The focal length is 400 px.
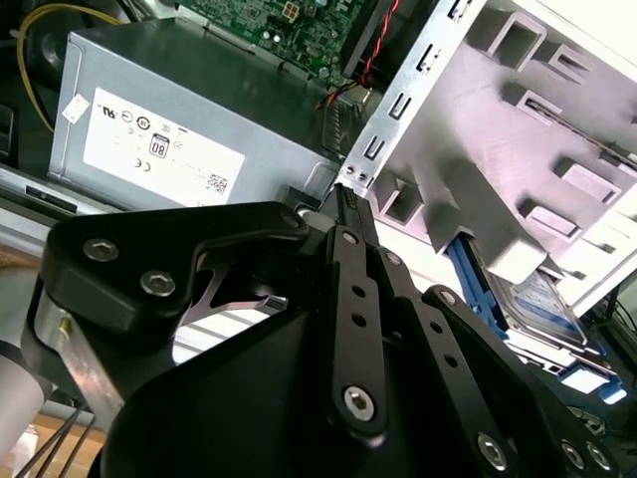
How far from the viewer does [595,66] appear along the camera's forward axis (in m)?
0.292

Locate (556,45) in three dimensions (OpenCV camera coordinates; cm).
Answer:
(17.6, -14.0, 28.6)

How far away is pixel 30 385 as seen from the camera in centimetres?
38.2

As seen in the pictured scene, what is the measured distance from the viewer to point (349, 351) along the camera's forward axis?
3.00 inches

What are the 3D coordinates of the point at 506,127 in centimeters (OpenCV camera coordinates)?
(16.4, -9.3, 33.9)

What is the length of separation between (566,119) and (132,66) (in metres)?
0.334

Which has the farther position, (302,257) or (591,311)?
(591,311)

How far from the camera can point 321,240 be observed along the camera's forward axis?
12.6cm

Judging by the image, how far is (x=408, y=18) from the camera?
0.546 feet

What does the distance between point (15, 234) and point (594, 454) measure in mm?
522

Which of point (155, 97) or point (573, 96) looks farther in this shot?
point (573, 96)

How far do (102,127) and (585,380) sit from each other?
353 millimetres

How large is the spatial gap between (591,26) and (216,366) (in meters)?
0.369

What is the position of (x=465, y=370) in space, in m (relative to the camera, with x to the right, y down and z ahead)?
(0.032, 0.029, 0.085)

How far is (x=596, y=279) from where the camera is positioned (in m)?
0.428

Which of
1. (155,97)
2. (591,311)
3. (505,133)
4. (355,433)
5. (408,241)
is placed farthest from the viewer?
(591,311)

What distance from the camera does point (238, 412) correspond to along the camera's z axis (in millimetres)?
63

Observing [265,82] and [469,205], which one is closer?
[265,82]

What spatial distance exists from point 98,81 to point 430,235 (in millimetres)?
306

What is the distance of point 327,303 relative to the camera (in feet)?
0.295

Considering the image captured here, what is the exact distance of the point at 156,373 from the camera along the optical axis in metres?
0.072

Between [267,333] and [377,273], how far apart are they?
5.1cm

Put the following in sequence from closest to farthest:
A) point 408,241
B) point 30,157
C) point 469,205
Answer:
point 30,157
point 469,205
point 408,241
